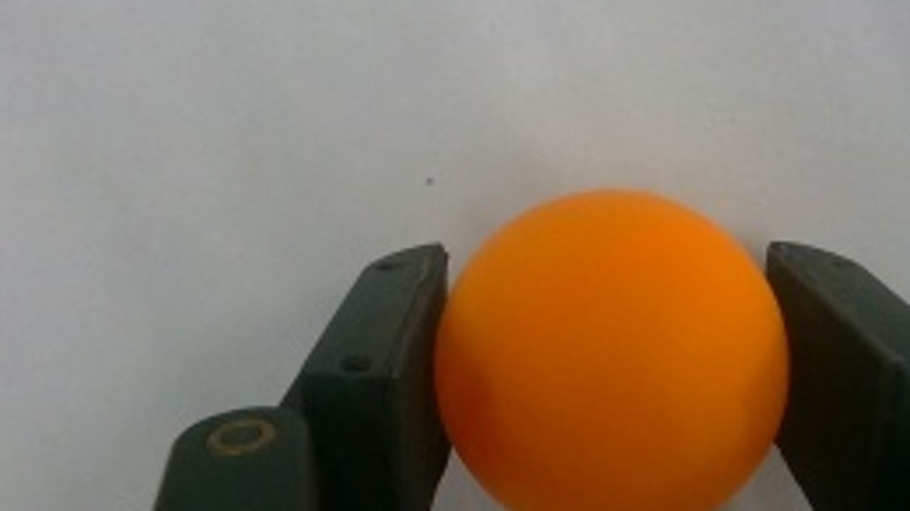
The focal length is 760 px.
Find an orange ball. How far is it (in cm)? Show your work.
Position in the image: (610, 365)
Opposite edges: (489, 489), (736, 241)
Span in the image = sqrt((736 - 489)^2 + (489 - 241)^2) = 350 px
Real span: about 3.8 cm
Distance = focal length * real span / span in the image = 760 * 3.8 / 350 = 8.3 cm
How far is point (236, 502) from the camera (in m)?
0.062
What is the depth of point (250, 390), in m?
0.112
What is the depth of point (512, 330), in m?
0.080
